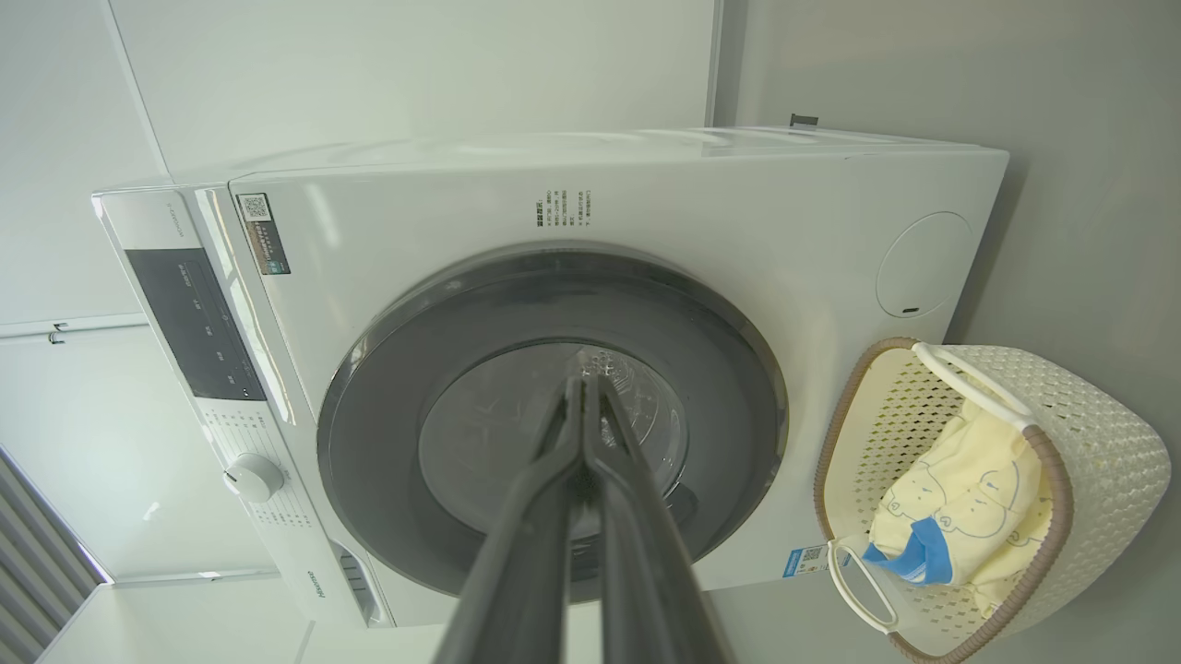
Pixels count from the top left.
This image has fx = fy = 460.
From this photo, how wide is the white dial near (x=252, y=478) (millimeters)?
roughly 50 millimeters

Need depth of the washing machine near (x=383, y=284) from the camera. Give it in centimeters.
I'd estimate 37.8 centimeters.

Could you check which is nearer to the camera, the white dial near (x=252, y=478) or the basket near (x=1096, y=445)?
the basket

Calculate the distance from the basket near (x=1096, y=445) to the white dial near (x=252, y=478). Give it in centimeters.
Around 70.4 centimeters.

